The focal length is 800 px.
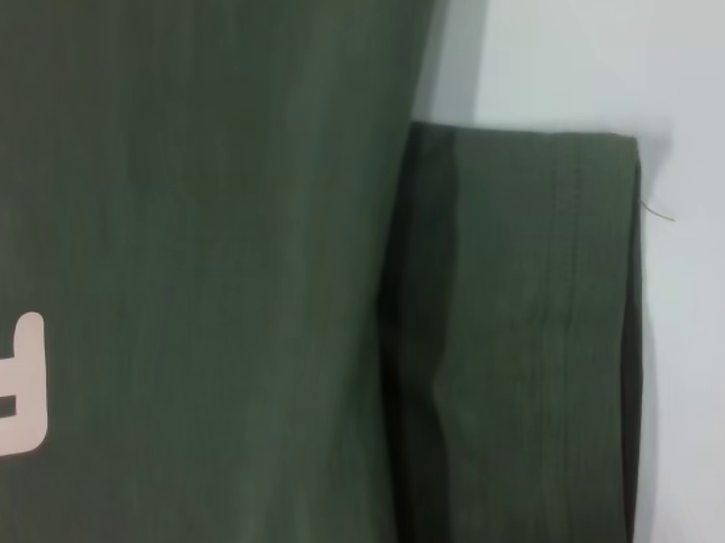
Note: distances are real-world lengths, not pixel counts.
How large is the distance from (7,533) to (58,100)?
0.148 m

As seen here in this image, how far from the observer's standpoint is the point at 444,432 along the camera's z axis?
213mm

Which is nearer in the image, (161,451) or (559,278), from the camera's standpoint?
(559,278)

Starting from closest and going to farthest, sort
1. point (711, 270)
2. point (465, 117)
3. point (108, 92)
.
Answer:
point (711, 270), point (465, 117), point (108, 92)

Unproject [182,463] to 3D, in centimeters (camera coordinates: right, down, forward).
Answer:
(-5.3, 5.7, 23.6)

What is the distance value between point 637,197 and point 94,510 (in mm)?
183

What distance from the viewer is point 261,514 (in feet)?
0.725

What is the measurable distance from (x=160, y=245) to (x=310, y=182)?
0.191 feet

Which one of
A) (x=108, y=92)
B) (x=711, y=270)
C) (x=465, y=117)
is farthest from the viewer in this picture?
(x=108, y=92)

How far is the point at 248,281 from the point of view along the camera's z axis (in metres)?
0.237

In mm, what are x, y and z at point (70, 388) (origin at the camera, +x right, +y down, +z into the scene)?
(-95, 38, 261)

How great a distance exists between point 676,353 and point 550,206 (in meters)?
0.048

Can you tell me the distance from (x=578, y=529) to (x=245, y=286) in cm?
11.3

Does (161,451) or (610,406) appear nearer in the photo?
(610,406)

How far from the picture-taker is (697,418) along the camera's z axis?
0.632 feet

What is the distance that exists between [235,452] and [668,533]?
115mm

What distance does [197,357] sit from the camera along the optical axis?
0.240 meters

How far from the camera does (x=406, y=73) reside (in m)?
0.224

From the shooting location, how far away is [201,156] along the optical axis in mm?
255

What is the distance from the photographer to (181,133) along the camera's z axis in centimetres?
26.1

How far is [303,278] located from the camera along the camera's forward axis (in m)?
0.227

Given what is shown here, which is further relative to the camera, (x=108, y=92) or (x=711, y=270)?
(x=108, y=92)

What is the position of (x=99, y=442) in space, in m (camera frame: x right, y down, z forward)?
(-0.083, 0.054, 0.252)
